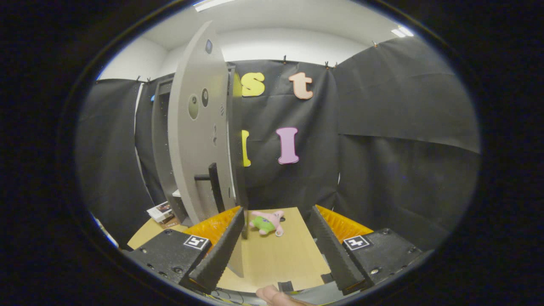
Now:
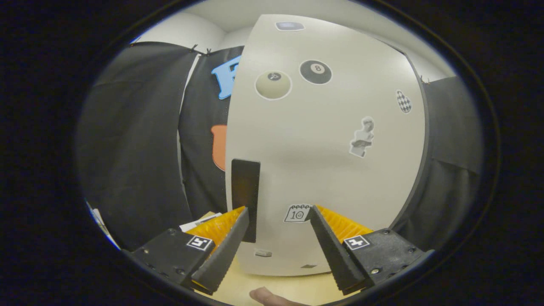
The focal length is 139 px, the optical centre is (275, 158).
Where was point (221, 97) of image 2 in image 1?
hidden
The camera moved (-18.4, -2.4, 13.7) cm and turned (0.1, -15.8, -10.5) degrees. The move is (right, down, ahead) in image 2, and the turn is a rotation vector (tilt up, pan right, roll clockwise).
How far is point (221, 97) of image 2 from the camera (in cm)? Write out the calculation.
In image 1: hidden, so can't triangulate
Depth by eye ≈ 76.3 cm
